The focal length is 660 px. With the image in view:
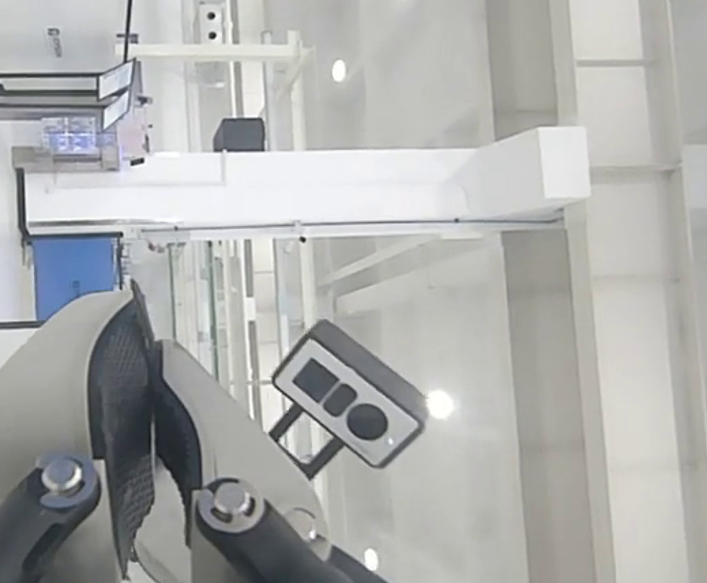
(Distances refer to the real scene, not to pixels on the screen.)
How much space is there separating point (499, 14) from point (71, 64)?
267.7cm

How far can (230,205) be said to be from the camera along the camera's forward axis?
3.538 metres

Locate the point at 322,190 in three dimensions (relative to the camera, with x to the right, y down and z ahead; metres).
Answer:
(-0.182, -0.560, 3.615)

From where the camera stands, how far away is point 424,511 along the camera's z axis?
13.510 feet

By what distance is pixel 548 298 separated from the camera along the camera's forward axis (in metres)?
3.751

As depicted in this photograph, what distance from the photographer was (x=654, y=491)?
10.450 ft

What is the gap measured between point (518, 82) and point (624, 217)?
0.970 m

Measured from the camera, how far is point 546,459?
3510 millimetres

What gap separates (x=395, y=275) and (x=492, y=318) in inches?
36.71

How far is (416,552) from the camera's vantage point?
13.637 ft

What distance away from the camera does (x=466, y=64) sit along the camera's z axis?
3911mm

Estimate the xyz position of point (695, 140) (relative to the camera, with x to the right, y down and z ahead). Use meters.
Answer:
(1.440, -0.657, 3.431)

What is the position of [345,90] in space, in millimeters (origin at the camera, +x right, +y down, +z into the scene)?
(-89, -1484, 4934)

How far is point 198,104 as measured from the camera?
201.73 inches

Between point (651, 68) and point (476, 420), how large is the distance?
1.876 m

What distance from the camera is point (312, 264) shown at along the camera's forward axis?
17.401ft
